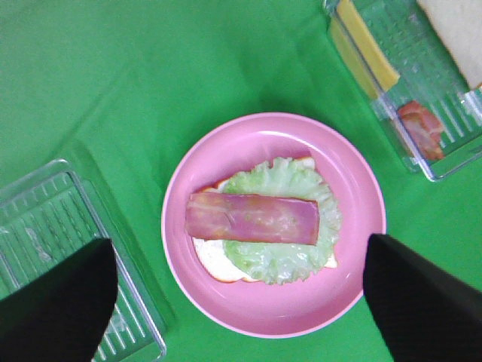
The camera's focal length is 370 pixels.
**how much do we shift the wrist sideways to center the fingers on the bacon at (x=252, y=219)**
15 mm to the right

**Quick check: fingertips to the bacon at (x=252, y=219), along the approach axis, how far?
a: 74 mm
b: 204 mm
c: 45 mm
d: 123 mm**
b

